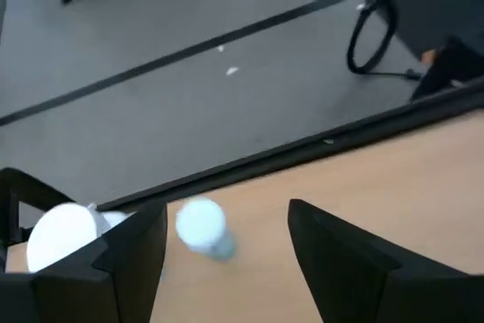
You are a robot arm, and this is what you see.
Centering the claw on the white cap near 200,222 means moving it 0 inches left and 1 inch down.
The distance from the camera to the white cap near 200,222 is 6 inches.
